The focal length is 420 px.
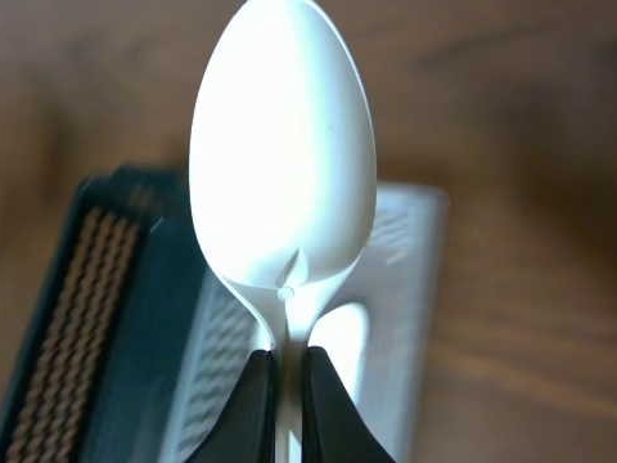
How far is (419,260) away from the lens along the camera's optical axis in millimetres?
313

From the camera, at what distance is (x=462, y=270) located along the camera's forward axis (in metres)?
0.307

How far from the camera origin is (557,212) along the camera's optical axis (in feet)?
0.992

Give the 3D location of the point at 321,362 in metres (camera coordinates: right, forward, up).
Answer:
(0.003, 0.083, -0.026)

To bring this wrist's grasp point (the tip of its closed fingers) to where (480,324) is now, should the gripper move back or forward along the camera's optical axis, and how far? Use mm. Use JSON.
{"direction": "forward", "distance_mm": 201}

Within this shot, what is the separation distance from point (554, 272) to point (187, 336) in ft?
0.902

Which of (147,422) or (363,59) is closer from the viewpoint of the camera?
(147,422)

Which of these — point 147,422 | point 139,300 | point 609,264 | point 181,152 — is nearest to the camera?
point 609,264

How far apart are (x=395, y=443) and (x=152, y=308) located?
21.5cm

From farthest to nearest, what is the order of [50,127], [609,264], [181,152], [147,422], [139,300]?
[50,127] → [181,152] → [139,300] → [147,422] → [609,264]

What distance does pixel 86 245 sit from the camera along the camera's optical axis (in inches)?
11.88

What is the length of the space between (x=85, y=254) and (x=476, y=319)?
0.288m

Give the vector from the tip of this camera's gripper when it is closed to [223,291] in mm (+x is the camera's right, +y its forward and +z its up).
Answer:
(-48, 170, -4)

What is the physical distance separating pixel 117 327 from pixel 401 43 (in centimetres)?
34.5

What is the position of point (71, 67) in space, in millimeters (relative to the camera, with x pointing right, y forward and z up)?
(-273, 459, 189)

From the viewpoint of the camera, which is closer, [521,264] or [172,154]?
[521,264]

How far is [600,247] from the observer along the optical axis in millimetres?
291

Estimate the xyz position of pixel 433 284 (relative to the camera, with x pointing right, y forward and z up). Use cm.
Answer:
(9.0, 30.9, -3.9)

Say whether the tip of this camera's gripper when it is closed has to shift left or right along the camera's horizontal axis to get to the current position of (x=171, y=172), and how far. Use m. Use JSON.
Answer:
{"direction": "left", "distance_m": 0.087}

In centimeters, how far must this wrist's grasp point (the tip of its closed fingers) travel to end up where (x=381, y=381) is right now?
22.5

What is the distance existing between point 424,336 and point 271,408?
0.836ft

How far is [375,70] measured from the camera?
36.5 cm

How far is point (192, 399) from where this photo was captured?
0.245 m

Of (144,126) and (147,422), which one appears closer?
(147,422)

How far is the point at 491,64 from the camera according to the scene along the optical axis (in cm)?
34.1

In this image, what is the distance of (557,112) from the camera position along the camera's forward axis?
12.60 inches

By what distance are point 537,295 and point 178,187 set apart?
0.842ft
